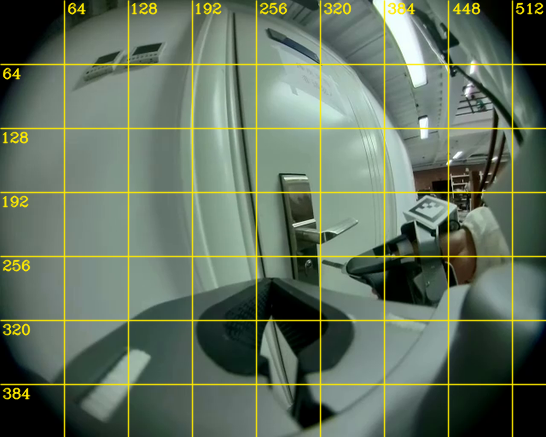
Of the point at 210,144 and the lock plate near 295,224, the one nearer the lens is the point at 210,144.
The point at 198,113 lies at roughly 149mm from the camera.
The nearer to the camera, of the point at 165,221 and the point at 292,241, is the point at 165,221.
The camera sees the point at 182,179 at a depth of 145mm.
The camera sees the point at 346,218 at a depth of 356mm.
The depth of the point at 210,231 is 166mm.
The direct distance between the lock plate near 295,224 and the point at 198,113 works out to 252mm.
